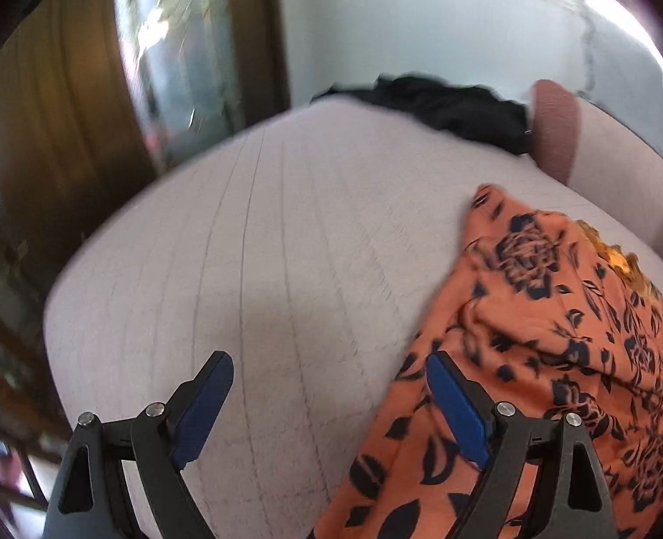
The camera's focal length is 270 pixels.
<question>Which of the pale quilted bed located at x=264, y=264 and the black garment located at x=452, y=107 is at the greater distance from the camera?</question>
<answer>The black garment.</answer>
<question>need distance the surface at x=489, y=126 to the pale quilted bed located at x=264, y=264
Give it in millimeters. Roughly is fine.</question>
<answer>Approx. 445 millimetres.</answer>
<question>how far away is the surface at x=111, y=273 from the camera in this shot
Give it in millimeters. Roughly is fine.</question>
<answer>Approx. 242 millimetres.</answer>
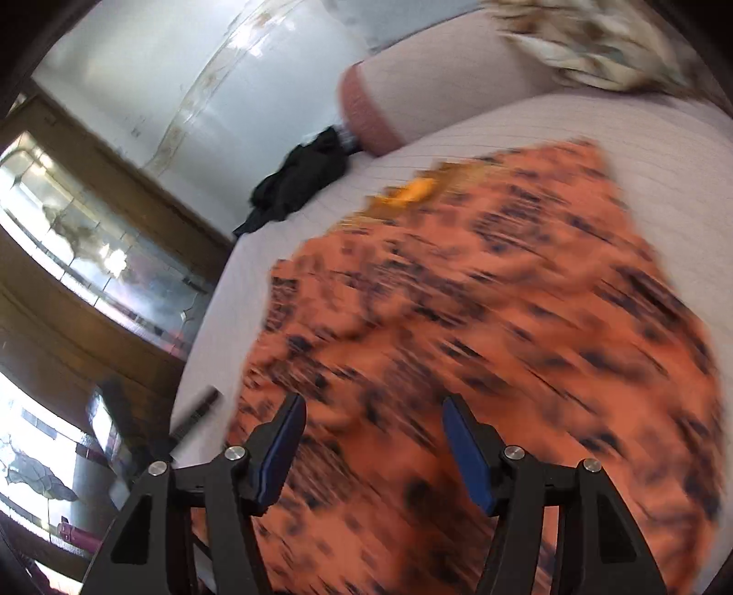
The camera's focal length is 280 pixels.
<question>Which of the surface at x=254, y=473 and the garment located at x=504, y=320 is at the greater distance from the camera?</question>
<answer>The garment located at x=504, y=320.</answer>
<question>need distance the surface at x=331, y=164 to the surface at x=473, y=459
Give it in millimeters. Roughly is fine.</question>
<answer>Approx. 587 millimetres.</answer>
<question>how far away is the surface at x=403, y=499 from the camera in this shot
Give it in millimeters. Roughly is fine.</question>
<answer>Approx. 145 millimetres.</answer>
